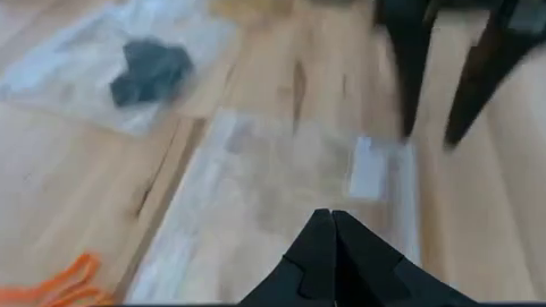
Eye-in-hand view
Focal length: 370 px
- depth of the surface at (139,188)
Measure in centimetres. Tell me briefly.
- The surface at (139,188) is at a depth of 24.8 centimetres.
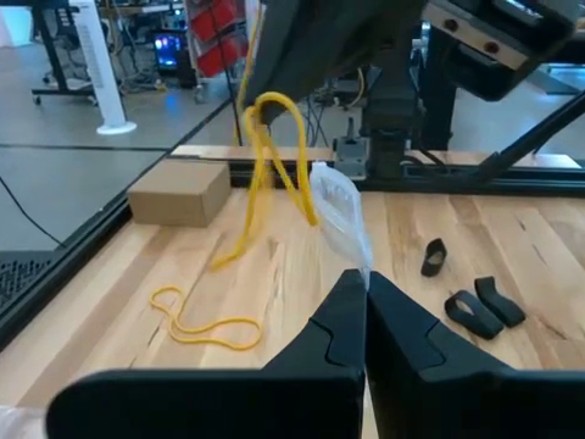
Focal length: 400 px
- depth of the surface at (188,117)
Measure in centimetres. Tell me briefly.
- The surface at (188,117) is at a depth of 363.6 centimetres.
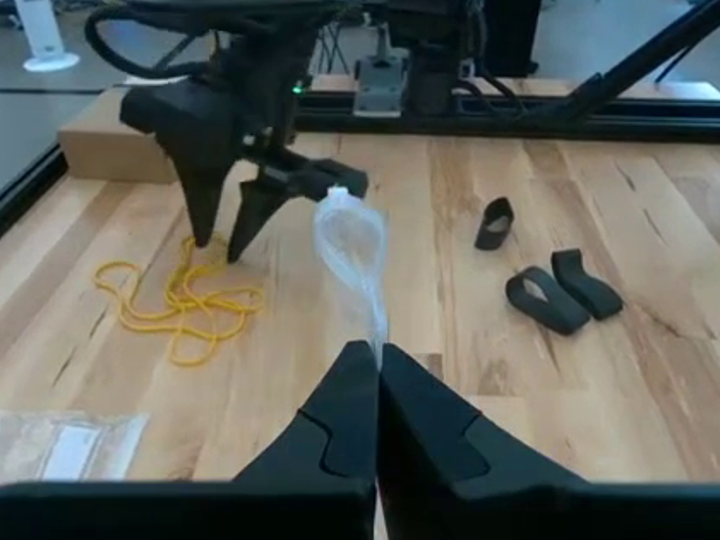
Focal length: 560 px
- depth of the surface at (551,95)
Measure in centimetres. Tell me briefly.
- The surface at (551,95) is at a depth of 66.8 centimetres.
